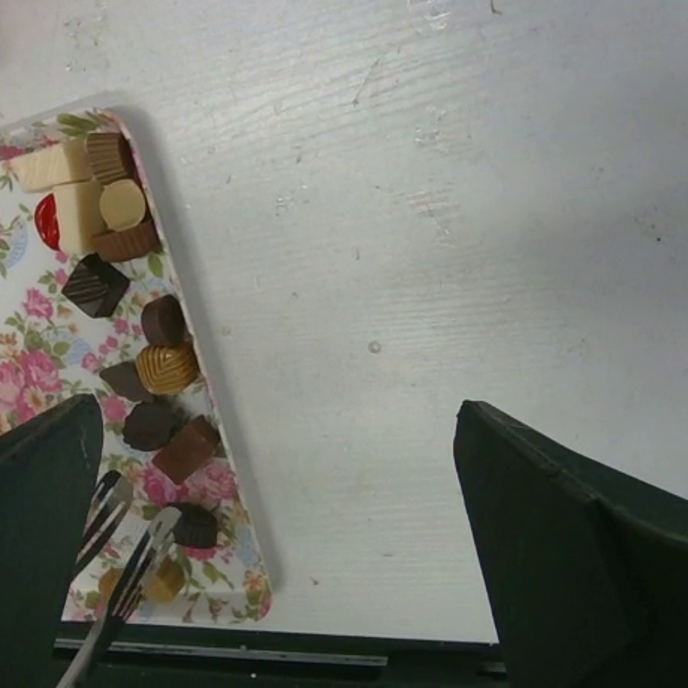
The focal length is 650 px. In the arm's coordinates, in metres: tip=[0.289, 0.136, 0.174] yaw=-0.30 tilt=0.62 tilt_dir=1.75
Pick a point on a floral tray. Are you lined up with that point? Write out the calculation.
Floral tray: pixel (8, 371)
Spot straight below the gripper: (395, 254)
Error right in the picture ≈ -0.228 m
Error up in the picture ≈ -0.086 m
Picture right, in the arm's axes = (cos(yaw), sin(yaw)) = (cos(-0.30), sin(-0.30)) = (0.955, -0.296)
Picture up, in the arm's axes = (-sin(yaw), cos(yaw)) = (0.296, 0.955)
Move = error right · picture right + error up · picture up = -0.228 · (0.955, -0.296) + (-0.086) · (0.296, 0.955) = (-0.243, -0.015) m
Goal = tip + move = (0.289, 0.136) + (-0.243, -0.015) = (0.046, 0.121) m
Distance to move = √((-0.243)² + (-0.015)²) = 0.243 m
Lined up (within 0.02 m)? 0.243 ≥ 0.02, so no
